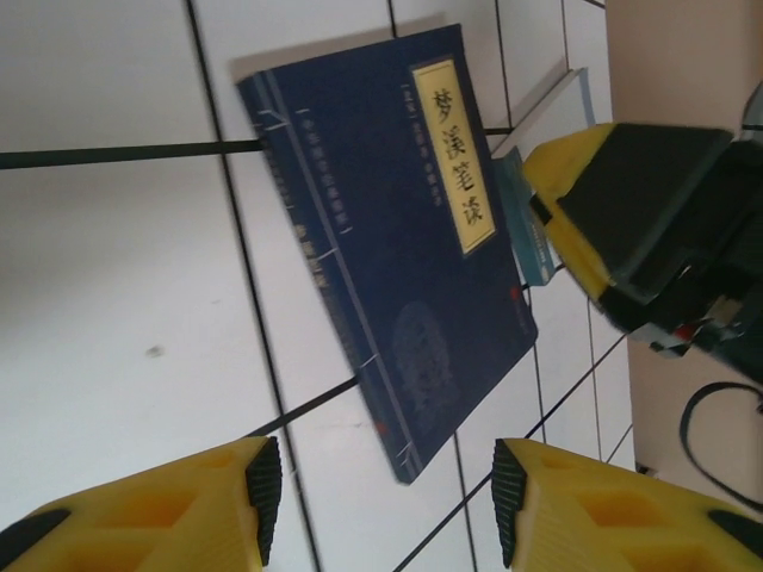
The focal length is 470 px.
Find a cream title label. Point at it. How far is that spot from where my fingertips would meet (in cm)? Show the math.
Where the fingertips would meet: pixel (386, 460), depth ≈ 9.4 cm
Cream title label: pixel (459, 155), depth ≈ 23.7 cm
Forward = object depth - fingertip depth = 23.7 - 9.4 = 14.3 cm
Right of the fingertips ≈ 3.9 cm
Down from the fingertips ≈ -10.1 cm
Total distance = √(forward² + right² + down²) = √(14.3² + 3.9² + (-10.1)²) = 17.9 cm
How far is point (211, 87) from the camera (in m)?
0.154
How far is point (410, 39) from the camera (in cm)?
20.8
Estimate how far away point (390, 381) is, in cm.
20.7
